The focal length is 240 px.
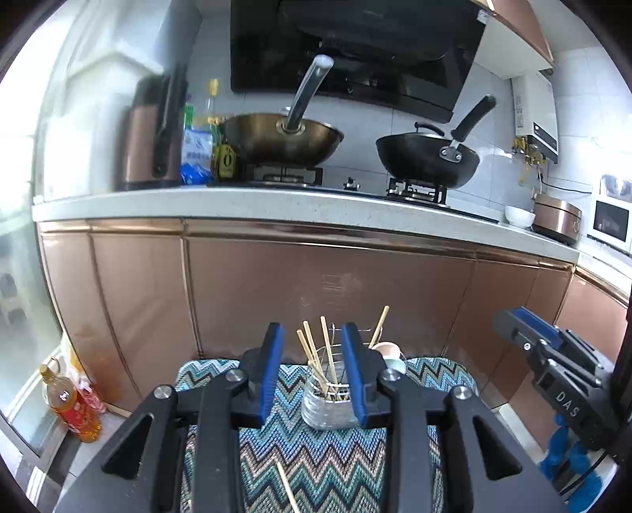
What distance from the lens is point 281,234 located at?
0.382 meters

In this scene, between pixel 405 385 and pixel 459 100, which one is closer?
pixel 405 385

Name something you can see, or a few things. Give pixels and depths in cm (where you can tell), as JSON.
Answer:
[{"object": "dark range hood", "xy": [356, 50]}, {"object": "brass-toned wok", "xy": [281, 138], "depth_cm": 49.0}, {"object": "zigzag-patterned cloth", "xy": [328, 465], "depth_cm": 26.3}, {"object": "clear jar", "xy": [328, 403]}, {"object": "pale speckled countertop", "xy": [237, 205], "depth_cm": 35.5}, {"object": "black wok", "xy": [426, 158], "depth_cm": 51.5}]

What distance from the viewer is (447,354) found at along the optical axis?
51.6 centimetres

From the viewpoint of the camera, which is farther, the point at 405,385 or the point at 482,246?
the point at 482,246

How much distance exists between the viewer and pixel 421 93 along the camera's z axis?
27.45 inches

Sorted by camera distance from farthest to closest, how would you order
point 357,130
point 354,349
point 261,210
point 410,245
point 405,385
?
1. point 357,130
2. point 410,245
3. point 261,210
4. point 354,349
5. point 405,385

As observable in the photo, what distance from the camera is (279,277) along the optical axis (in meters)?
0.409

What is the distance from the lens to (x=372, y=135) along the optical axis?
0.845m

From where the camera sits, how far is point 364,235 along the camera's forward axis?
39.1 cm

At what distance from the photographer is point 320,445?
29.8 centimetres

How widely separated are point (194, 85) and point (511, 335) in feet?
3.866

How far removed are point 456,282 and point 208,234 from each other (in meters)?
0.485

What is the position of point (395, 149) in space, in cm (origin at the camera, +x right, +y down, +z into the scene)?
(21.7, -30.5, 56.1)

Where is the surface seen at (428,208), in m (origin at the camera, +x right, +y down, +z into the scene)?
(0.205, -0.101, 0.387)

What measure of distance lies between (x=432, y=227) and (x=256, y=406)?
407 millimetres

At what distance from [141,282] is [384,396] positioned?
0.490 m

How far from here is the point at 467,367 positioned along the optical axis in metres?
0.548
